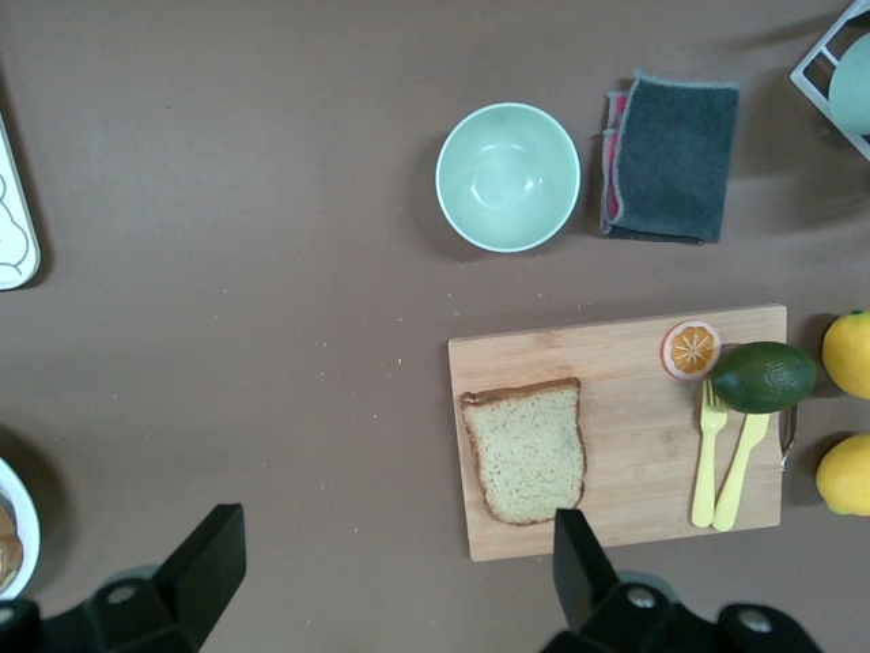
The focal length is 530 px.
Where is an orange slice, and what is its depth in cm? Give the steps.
Location: (693, 343)
Edges: (668, 371), (713, 327)
Apparent span = sqrt((713 - 668)^2 + (371 - 327)^2) = 63 px
Real span: about 5.9 cm
Distance = focal length * real span / apparent span = 530 * 5.9 / 63 = 49.6 cm
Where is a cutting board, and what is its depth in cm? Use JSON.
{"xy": [639, 414], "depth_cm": 51.9}
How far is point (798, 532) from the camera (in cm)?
56.3
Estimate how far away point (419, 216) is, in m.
0.49
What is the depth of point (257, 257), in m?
0.49
